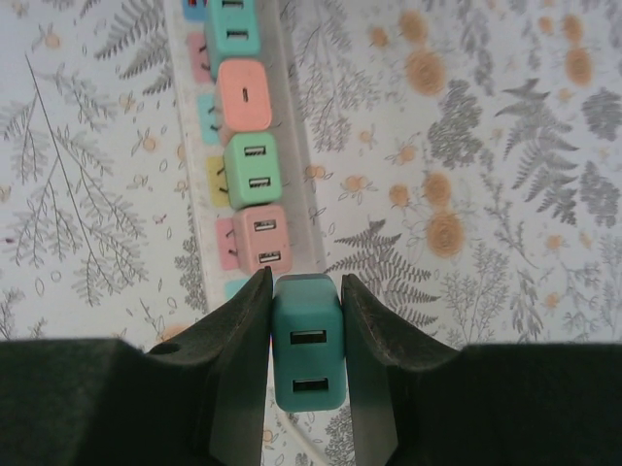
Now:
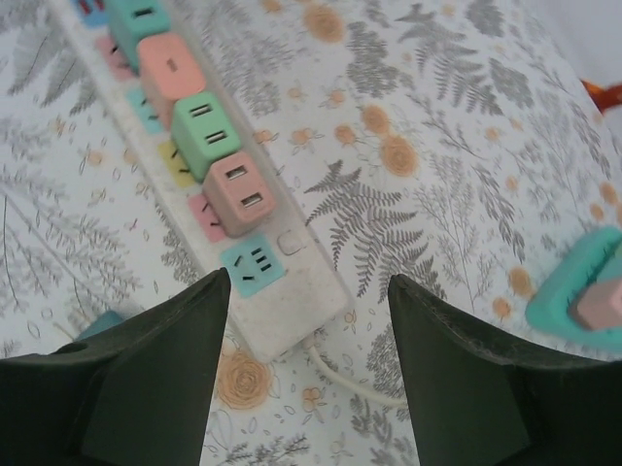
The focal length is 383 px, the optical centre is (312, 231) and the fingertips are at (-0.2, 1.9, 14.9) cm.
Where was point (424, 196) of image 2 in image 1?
[453, 284]
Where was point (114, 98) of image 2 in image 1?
[185, 98]
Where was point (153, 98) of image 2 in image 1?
[220, 109]
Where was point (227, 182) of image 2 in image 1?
[252, 231]
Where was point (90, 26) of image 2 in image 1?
[189, 19]
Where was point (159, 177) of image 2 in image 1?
[198, 190]
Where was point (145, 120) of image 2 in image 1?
[205, 129]
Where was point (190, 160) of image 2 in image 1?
[230, 188]
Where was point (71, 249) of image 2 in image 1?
[97, 224]
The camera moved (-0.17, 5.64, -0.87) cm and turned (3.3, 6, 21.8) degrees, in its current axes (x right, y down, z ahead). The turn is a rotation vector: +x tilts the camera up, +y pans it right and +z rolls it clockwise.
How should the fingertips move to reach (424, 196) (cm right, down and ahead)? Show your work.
In image 1: (453, 284)
Lens distortion: small
Without the rotation = (453, 284) rotated by (-3.3, -6, -21.8) degrees = (424, 257)
Parallax in y = 257 - 196 = 61 px
Pixels from centre = 257 - 231 = 26 px
Depth = (focal length * move down - pixels from centre * move ahead) / parallax = (383 * 5.64 - 26 * (-0.87)) / 61 = (2160.12 - (-22.62)) / 61 = 2182.74 / 61 = 35.8 cm
Right of the camera = (x - centre x) * depth / focal length = (424 - 312) * 35.8 / 383 = 10.5 cm
Down from the camera = (y - centre y) * depth / focal length = (196 - 231) * 35.8 / 383 = -3.3 cm
Offset = (right, down, depth) - fingertips = (10.5, -3.3, 35.8) - (-0.2, 1.9, 14.9) = (10.7, -5.2, 20.9) cm
Is that point where the fingertips would close? no
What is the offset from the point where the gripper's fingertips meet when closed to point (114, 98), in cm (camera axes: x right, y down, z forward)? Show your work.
In image 1: (185, 98)
Lens distortion: small
Without the rotation = (185, 98) rotated by (-3.3, -6, -21.8) degrees = (104, 182)
Parallax in y = 182 - 98 = 84 px
Pixels from centre = 182 - 231 = -49 px
Depth = (focal length * move down - pixels from centre * move ahead) / parallax = (383 * 5.64 - (-49) * (-0.87)) / 84 = (2160.12 - 42.63) / 84 = 2117.49 / 84 = 25.2 cm
Right of the camera: about -13.2 cm
Down from the camera: about -8.8 cm
Offset = (right, down, depth) - fingertips = (-13.2, -8.8, 25.2) - (-0.2, 1.9, 14.9) = (-13.0, -10.7, 10.3) cm
Is that point where the fingertips would close? no
